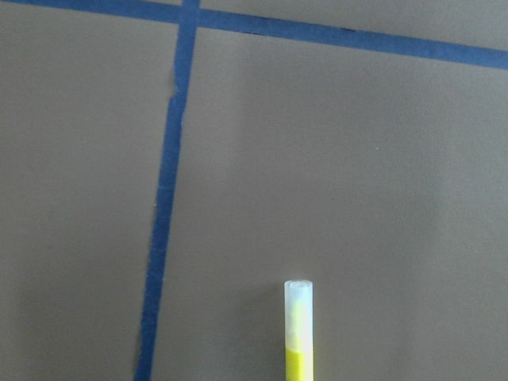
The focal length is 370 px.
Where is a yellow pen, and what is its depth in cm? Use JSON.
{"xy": [298, 348], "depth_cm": 19.1}
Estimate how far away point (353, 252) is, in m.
0.192
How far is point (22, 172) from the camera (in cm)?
18.8
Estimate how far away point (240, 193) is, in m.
0.189
